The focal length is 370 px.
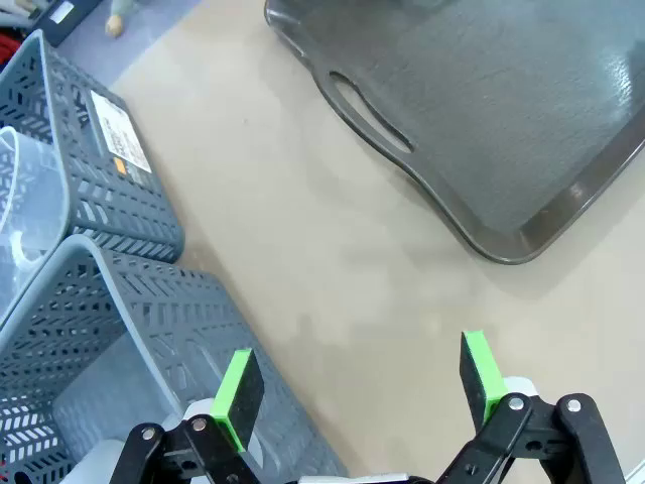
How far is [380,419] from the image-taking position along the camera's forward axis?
234 mm

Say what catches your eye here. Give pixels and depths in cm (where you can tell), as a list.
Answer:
- grey baskets [121, 304]: 14.1 cm
- clear vessel [22, 206]

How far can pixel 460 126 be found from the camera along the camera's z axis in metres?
0.236

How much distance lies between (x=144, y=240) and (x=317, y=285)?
124mm

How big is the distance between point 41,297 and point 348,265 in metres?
0.199

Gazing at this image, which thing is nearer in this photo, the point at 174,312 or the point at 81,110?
the point at 174,312

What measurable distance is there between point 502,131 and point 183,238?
0.255m

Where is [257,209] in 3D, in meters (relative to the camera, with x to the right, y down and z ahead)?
(-0.050, -0.029, 0.270)

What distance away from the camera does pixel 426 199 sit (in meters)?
0.242

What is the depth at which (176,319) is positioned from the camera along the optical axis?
179 mm

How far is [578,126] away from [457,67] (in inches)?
4.06

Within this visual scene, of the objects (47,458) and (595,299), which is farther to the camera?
(47,458)

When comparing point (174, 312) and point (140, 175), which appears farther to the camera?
point (140, 175)

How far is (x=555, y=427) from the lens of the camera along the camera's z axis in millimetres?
78

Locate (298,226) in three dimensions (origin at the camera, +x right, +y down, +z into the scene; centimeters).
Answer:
(-1.8, -1.5, 26.1)

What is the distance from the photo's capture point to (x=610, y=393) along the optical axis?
0.641 feet

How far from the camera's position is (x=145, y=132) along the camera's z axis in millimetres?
306

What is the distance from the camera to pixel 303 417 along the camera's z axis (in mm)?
236
